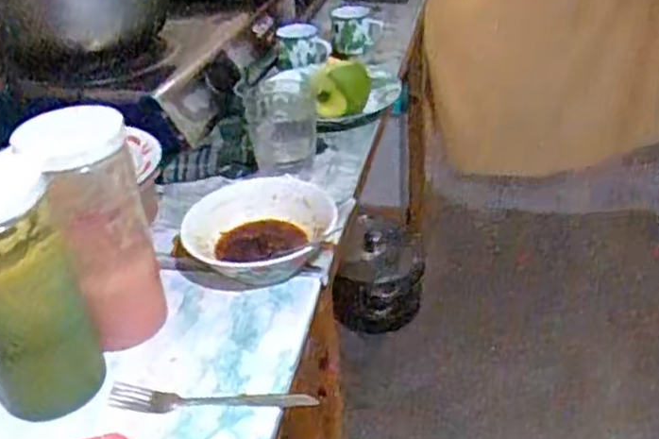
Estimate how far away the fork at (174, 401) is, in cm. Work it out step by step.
Edges: (110, 393), (316, 405)
True size ≈ 17.4 cm
Size in the image = √((316 - 110)² + (405 - 393)²) = 206 px
Focal length ≈ 730 px
Distance from the camera = focal length · true size / size in the image = 730 · 17.4 / 206 = 61.7 cm
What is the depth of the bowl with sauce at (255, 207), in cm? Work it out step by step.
Edges: (180, 226), (336, 226)
True size ≈ 16.6 cm
Size in the image = 336 - 180 = 156 px
Distance from the camera = focal length · true size / size in the image = 730 · 16.6 / 156 = 77.7 cm
